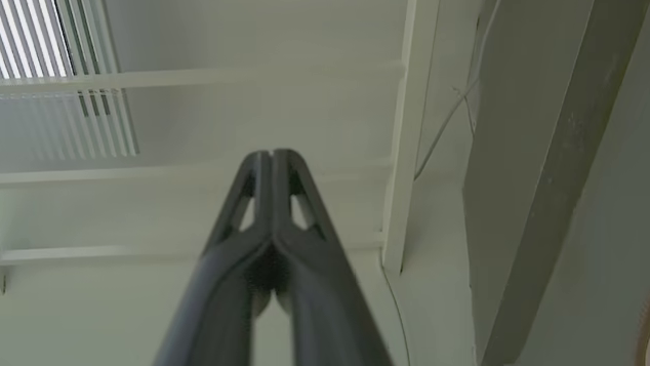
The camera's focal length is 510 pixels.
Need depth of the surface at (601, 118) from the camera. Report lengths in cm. ~74.6 cm
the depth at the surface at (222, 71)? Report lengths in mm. ~787 mm
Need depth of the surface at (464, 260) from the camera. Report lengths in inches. ~44.3 in
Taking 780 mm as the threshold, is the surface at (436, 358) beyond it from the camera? yes
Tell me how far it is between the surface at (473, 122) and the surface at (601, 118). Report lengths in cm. ~36.0 cm
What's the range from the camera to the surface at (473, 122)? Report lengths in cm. ~109.6 cm
